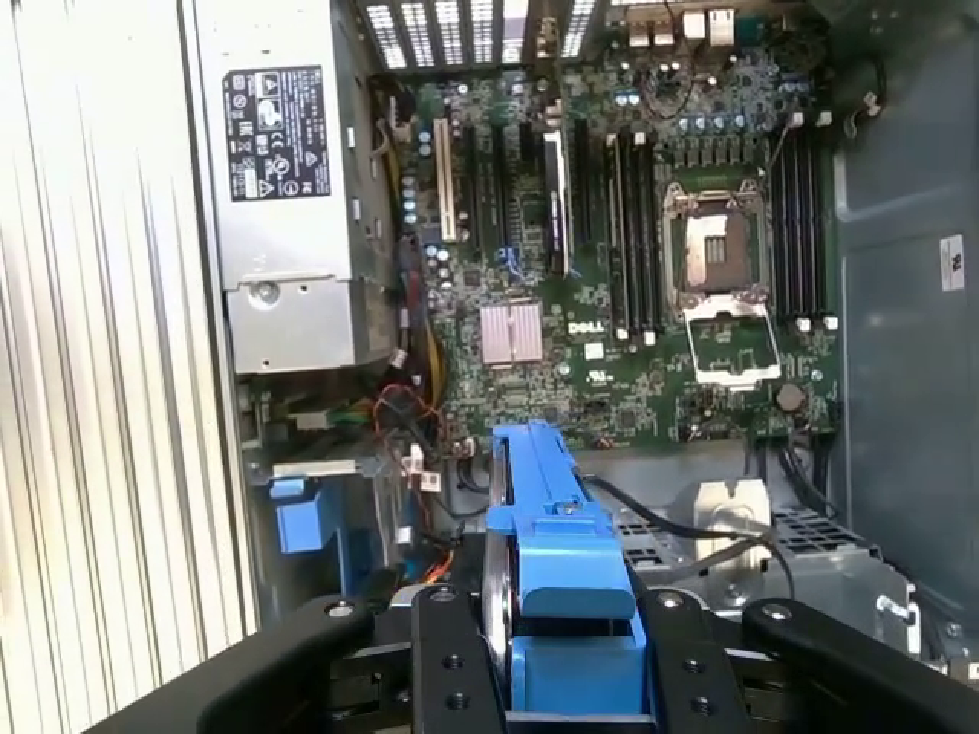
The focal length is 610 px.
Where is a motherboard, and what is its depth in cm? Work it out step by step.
Location: (617, 213)
Opposite edges: (423, 252), (831, 223)
Apparent span = √((831 − 423)² + (252 − 223)²) = 409 px
Actual span ≈ 30.7 cm
Distance = focal length × actual span / apparent span = 610 × 30.7 / 409 = 45.8 cm
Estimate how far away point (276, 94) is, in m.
0.300
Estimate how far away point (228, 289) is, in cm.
30.7
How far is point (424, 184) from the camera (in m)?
0.446
